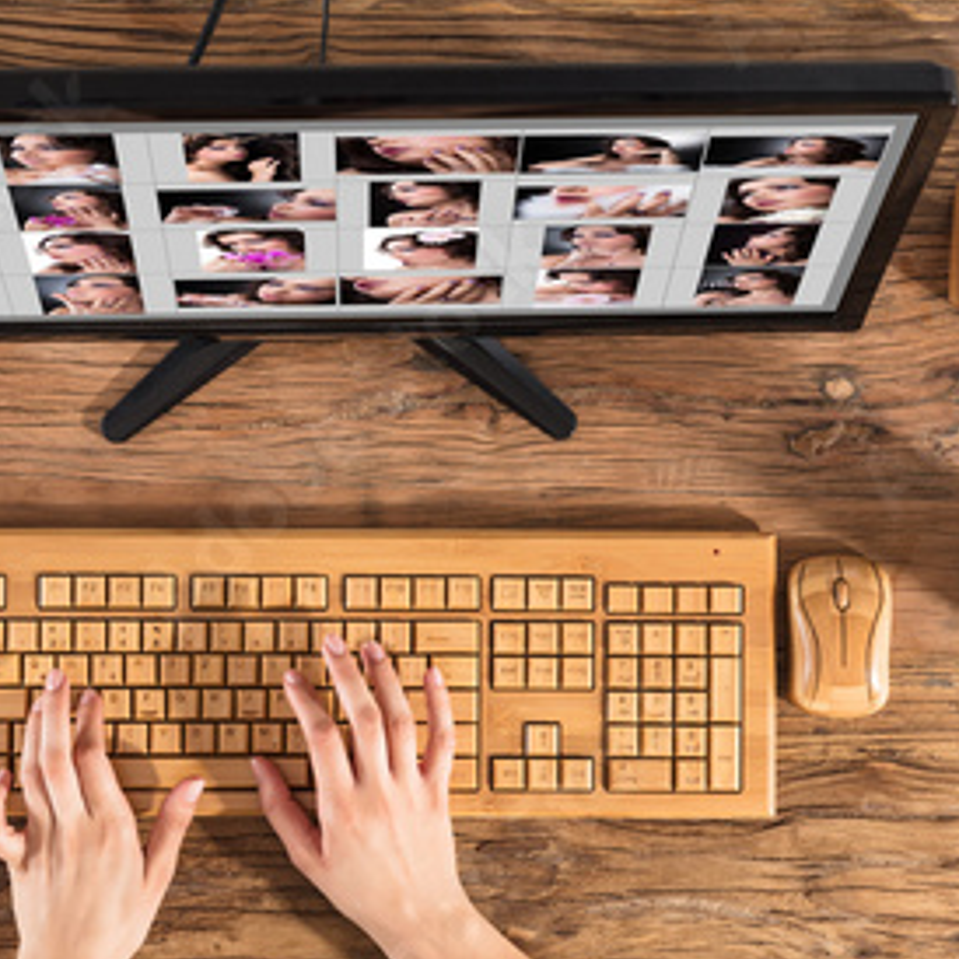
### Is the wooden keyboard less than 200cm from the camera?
yep

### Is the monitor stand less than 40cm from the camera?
nope

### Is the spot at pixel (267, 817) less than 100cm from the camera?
yep

